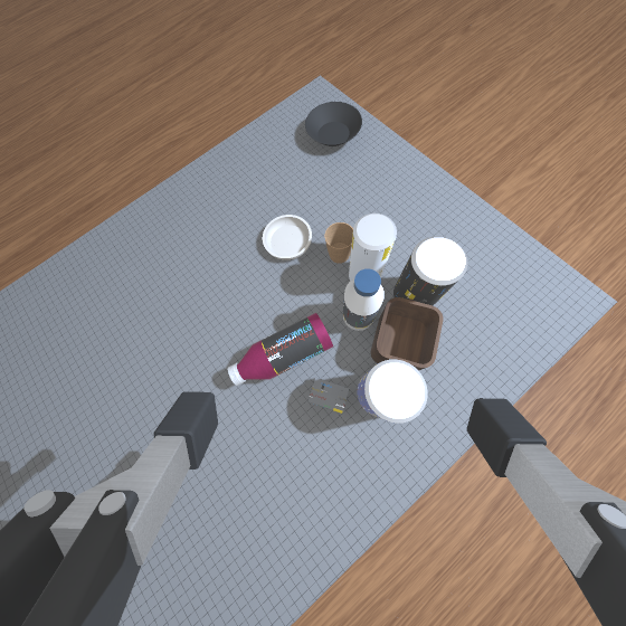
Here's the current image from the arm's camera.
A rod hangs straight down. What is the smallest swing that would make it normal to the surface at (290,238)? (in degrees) 0
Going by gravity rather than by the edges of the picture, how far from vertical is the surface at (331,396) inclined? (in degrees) 90
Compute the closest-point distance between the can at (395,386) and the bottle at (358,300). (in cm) 6
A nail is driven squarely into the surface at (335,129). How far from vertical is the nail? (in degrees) 0
